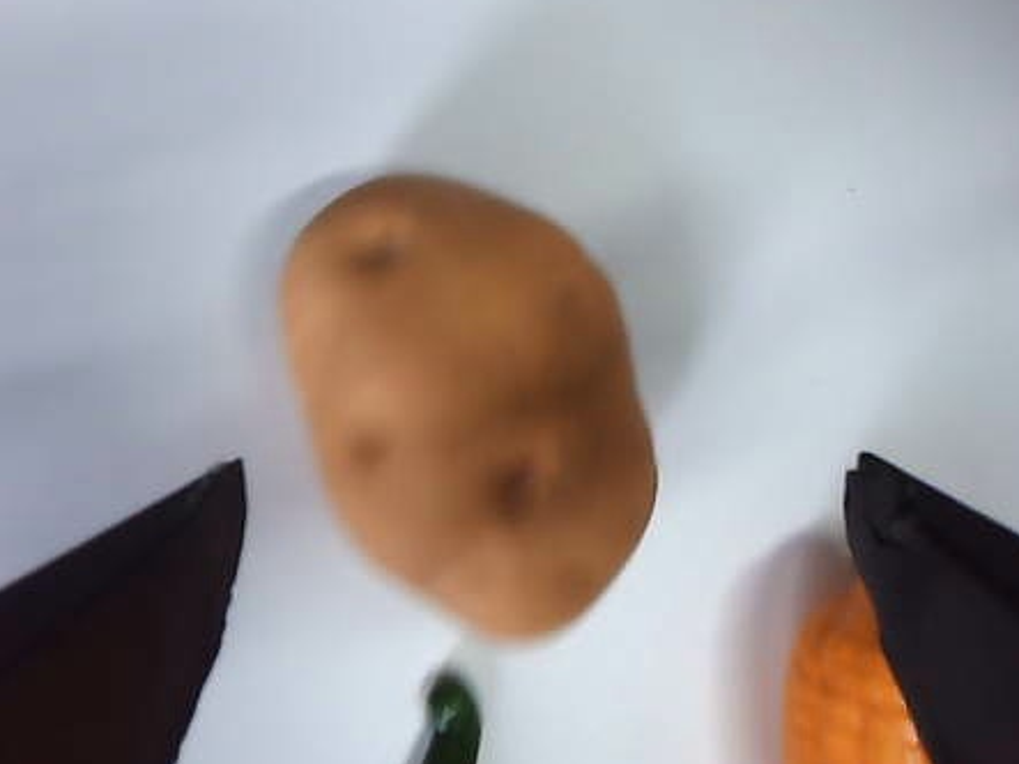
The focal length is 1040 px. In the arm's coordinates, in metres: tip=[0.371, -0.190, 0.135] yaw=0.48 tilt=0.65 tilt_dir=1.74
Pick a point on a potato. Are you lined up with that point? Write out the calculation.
Potato: at (458, 350)
Going straight down, the gripper lands at: (487, 508)
Gap right in the image ≈ -0.005 m
Gap up in the image ≈ 0.027 m
Image right, in the arm's axes = (cos(yaw), sin(yaw)) = (cos(0.48), sin(0.48)) = (0.887, 0.462)
Image up, in the arm's axes = (-sin(yaw), cos(yaw)) = (-0.462, 0.887)
Move = gap right × image right + gap up × image up = -0.005 × (0.887, 0.462) + 0.027 × (-0.462, 0.887) = (-0.017, 0.022) m
Goal = tip + move = (0.371, -0.190) + (-0.017, 0.022) = (0.354, -0.168) m
Length of the move = √((-0.017)² + 0.022²) = 0.028 m
Lined up (within 0.02 m)? 0.028 ≥ 0.02, so no
